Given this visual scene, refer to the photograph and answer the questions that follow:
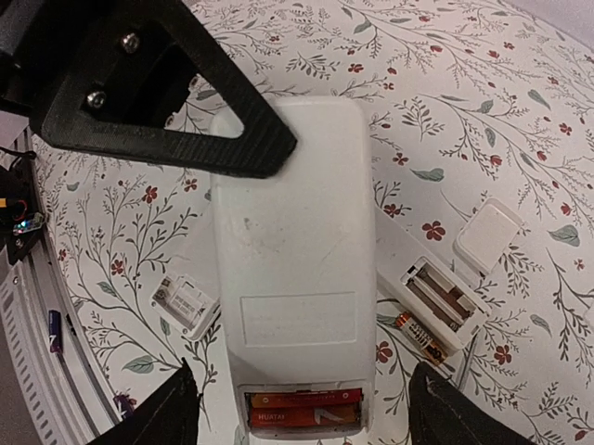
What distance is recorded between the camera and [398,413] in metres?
0.172

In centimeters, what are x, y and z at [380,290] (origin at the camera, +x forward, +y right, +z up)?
(20.9, 5.6, -4.8)

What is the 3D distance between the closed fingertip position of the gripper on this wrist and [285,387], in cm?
1.5

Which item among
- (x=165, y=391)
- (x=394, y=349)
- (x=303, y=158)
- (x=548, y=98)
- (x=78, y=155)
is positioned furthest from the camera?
(x=78, y=155)

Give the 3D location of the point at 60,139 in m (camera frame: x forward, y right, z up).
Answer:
(0.081, -0.078, 0.027)

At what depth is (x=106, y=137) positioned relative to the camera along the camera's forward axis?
85 mm

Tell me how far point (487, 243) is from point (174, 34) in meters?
0.229

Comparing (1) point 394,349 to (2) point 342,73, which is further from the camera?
(2) point 342,73

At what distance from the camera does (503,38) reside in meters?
0.304

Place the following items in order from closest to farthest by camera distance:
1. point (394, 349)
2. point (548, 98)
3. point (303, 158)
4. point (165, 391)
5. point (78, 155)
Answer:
point (165, 391), point (303, 158), point (394, 349), point (548, 98), point (78, 155)

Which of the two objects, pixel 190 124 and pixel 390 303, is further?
pixel 190 124

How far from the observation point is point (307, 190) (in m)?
0.098

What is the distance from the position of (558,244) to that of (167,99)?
280 millimetres

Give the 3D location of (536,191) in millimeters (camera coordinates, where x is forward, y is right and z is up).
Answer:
(215, 202, 25)

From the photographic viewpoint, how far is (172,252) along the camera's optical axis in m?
0.253

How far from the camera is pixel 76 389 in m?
0.210

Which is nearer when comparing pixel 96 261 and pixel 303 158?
pixel 303 158

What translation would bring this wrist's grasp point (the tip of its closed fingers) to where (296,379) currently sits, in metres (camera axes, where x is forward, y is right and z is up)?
(0.010, -0.002, -0.004)

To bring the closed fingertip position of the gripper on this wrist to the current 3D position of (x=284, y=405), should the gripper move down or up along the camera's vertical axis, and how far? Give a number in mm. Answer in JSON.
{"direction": "down", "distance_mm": 18}

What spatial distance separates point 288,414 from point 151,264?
0.192 metres

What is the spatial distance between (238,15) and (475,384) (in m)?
0.539

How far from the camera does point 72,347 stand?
0.752 ft

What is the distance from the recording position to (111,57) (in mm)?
80

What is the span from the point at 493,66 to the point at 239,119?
34.0cm

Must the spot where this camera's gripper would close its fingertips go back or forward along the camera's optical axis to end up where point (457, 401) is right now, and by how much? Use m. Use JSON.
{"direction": "back", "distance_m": 0.029}

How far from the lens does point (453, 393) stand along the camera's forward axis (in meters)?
0.069

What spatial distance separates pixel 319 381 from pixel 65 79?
0.137m
